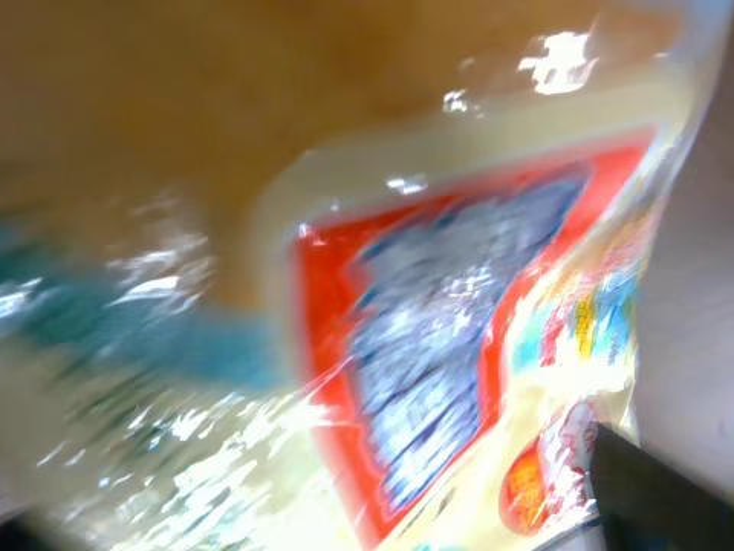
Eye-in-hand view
What's the camera's distance to the point at 256,204? (in centimetres) Format: JSON
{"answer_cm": 8.6}

distance camera the point at 531,32
(in centimetres) Format: JSON
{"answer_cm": 9.4}

I'm checking: the point at 454,325 further than 6 centimeters from the camera? Format: JSON
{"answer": true}

Could you estimate how far the point at 456,369 is from the camera? (in centimetres) Format: JSON
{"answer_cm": 13.5}

Camera distance of the point at 87,276? (in centimetres) Format: JSON
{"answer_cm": 7.9}

How far apart are the point at 256,204 and the point at 531,32 in real space, point to point? (in centimetres) Format: JSON
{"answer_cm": 6.1}

